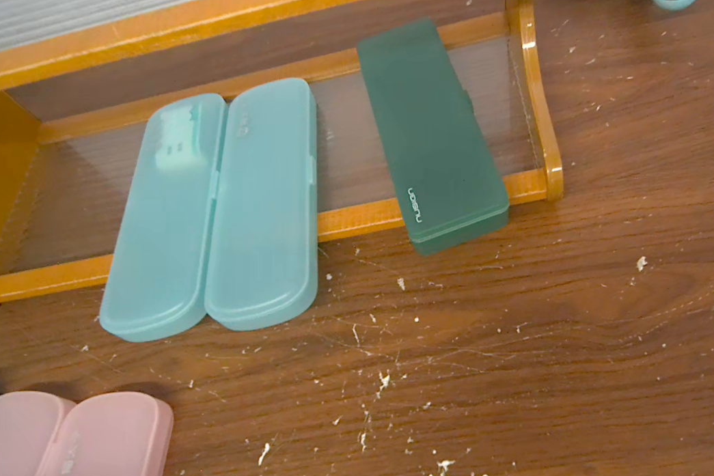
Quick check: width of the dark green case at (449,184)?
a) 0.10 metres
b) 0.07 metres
b
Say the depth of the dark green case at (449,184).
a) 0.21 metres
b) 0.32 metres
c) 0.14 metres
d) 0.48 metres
b
